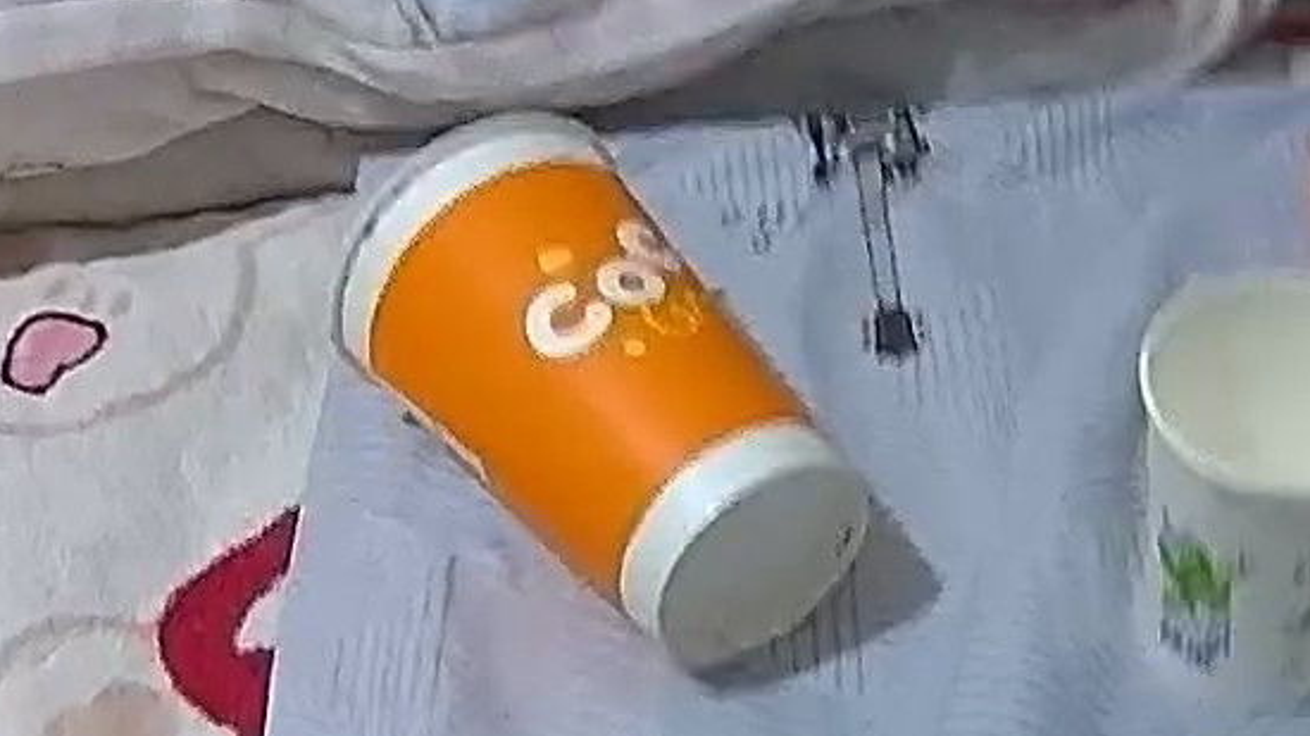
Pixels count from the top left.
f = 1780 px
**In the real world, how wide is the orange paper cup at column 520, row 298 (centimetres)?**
Roughly 6.8 centimetres.

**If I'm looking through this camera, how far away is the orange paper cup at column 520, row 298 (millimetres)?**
Approximately 406 millimetres.

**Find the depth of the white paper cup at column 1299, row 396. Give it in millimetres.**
Looks like 379 millimetres.

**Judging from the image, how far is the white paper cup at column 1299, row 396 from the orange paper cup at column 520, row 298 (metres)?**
The distance is about 0.179 metres.

